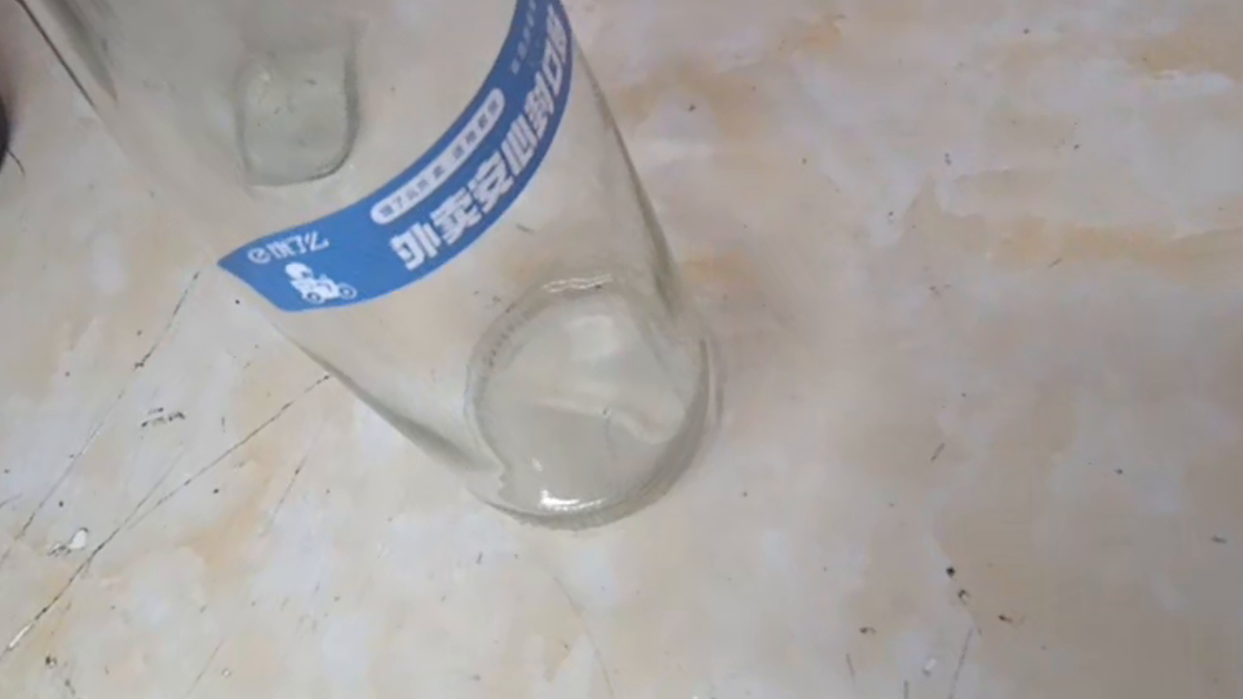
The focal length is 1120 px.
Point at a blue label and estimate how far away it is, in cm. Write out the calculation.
Pixel: (418, 222)
Endpoints: (292, 310), (567, 22)
Span in the image = sqrt((567 - 292)^2 + (310 - 22)^2) = 398 px
Physical span: about 6.3 cm
Distance from the camera = focal length * physical span / span in the image = 1120 * 6.3 / 398 = 17.7 cm
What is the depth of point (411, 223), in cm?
17.8
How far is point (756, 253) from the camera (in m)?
0.308
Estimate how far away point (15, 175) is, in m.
0.433
